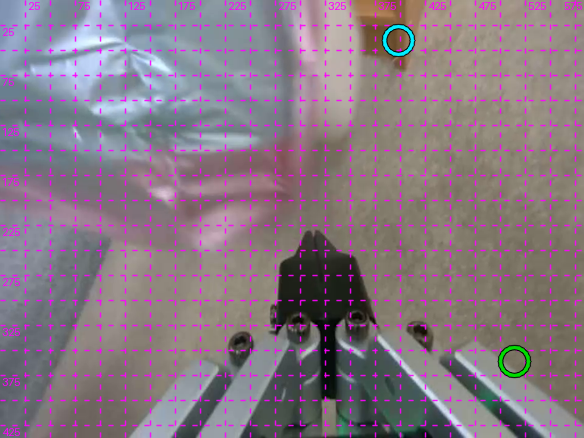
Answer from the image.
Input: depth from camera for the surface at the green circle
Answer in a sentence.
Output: I'd estimate 11.8 in.
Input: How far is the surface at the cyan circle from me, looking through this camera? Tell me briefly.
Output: About 17.4 in.
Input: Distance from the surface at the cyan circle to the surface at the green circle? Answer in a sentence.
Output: My estimate is 13.7 in.
